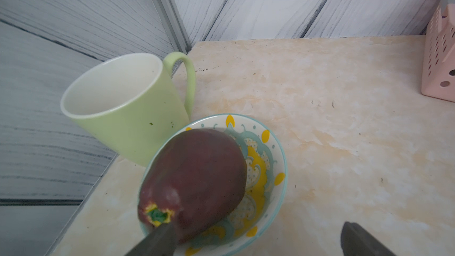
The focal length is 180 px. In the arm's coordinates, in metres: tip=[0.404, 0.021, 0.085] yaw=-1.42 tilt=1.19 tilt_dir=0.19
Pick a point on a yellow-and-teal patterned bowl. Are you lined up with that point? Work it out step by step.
Yellow-and-teal patterned bowl: pixel (270, 178)
Going straight down, the gripper lands at: (254, 235)
Gap right in the image ≈ 0.014 m
Gap up in the image ≈ 0.041 m
Image right, in the arm's axes = (cos(yaw), sin(yaw)) = (cos(-1.42), sin(-1.42)) = (0.150, -0.989)
Image up, in the arm's axes = (-sin(yaw), cos(yaw)) = (0.989, 0.150)
Move = gap right × image right + gap up × image up = 0.014 × (0.150, -0.989) + 0.041 × (0.989, 0.150) = (0.043, -0.008) m
Goal = tip + move = (0.404, 0.021) + (0.043, -0.008) = (0.447, 0.013) m
Length of the move = √(0.043² + (-0.008)²) = 0.044 m
Lined up (within 0.02 m)? 0.044 ≥ 0.02, so no
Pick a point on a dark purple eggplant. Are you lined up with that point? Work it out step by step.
Dark purple eggplant: pixel (196, 178)
Going straight down, the gripper lands at: (254, 235)
Gap right in the image ≈ -0.032 m
Gap up in the image ≈ 0.022 m
Image right, in the arm's axes = (cos(yaw), sin(yaw)) = (cos(-1.42), sin(-1.42)) = (0.150, -0.989)
Image up, in the arm's axes = (-sin(yaw), cos(yaw)) = (0.989, 0.150)
Move = gap right × image right + gap up × image up = -0.032 × (0.150, -0.989) + 0.022 × (0.989, 0.150) = (0.017, 0.035) m
Goal = tip + move = (0.404, 0.021) + (0.017, 0.035) = (0.421, 0.056) m
Length of the move = √(0.017² + 0.035²) = 0.039 m
Lined up (within 0.02 m)? 0.039 ≥ 0.02, so no
